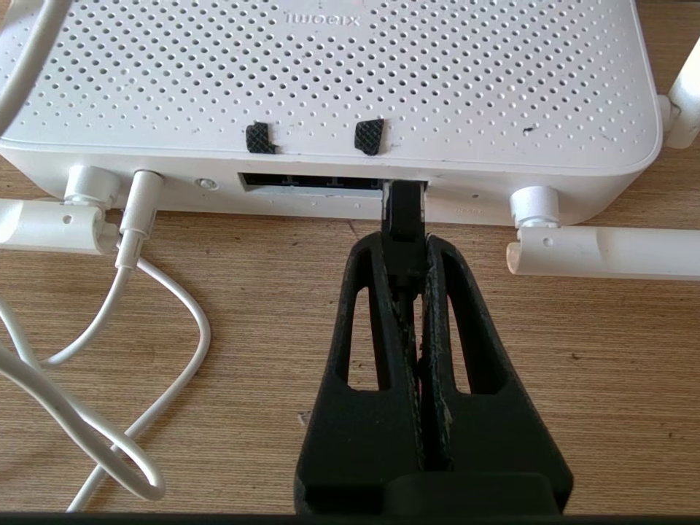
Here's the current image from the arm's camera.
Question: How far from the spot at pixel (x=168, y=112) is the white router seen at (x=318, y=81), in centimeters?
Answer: 4.4

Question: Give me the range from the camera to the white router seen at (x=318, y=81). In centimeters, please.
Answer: 14.1

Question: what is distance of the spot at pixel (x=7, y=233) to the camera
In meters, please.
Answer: 0.136

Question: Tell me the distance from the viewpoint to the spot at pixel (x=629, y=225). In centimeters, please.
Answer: 16.0

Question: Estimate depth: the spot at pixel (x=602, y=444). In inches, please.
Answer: 5.3

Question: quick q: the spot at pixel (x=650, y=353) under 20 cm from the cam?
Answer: yes

